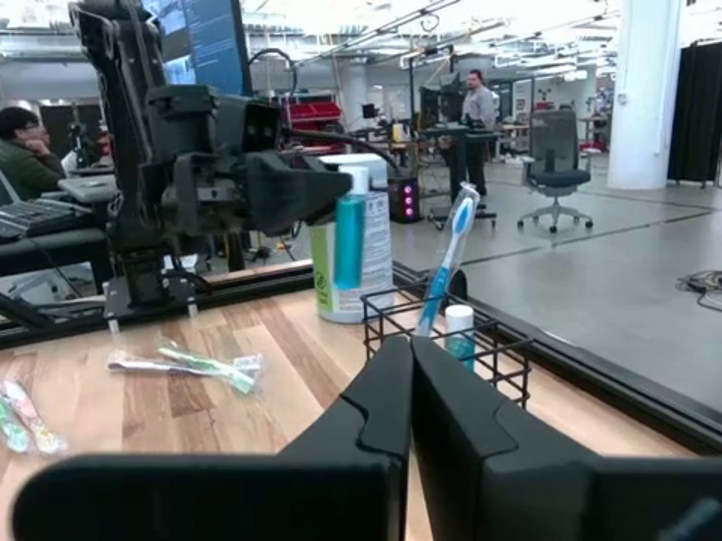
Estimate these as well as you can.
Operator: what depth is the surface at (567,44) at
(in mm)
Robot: Approx. 5341 millimetres
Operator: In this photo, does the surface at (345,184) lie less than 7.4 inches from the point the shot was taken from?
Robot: No
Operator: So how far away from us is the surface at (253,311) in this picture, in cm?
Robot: Approx. 70.7 centimetres
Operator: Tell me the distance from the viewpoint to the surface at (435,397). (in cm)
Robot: Approx. 7.7 centimetres
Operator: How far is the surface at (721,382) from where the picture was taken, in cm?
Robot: Approx. 194.5 centimetres
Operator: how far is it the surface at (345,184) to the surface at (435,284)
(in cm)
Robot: Approx. 14.2 centimetres
